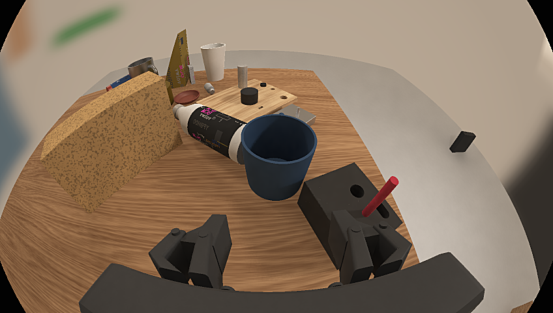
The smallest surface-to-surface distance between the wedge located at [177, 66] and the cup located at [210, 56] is 5.4 centimetres.
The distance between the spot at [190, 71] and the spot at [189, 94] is 8.6 centimetres.
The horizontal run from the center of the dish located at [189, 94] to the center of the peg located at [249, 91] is 16.5 centimetres.
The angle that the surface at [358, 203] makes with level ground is 0°.
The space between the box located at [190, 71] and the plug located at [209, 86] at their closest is 6.2 centimetres.
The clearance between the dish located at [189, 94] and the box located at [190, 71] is 6.4 centimetres.
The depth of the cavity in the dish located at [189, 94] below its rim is 1.0 centimetres.
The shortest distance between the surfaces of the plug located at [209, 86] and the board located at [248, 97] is 1.3 centimetres.
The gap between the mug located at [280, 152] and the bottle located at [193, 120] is 0.6 centimetres.
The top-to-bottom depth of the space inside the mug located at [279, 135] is 7.8 centimetres.
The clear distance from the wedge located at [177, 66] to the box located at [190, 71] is 1.0 centimetres.
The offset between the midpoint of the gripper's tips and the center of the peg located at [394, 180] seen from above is 10.9 centimetres.
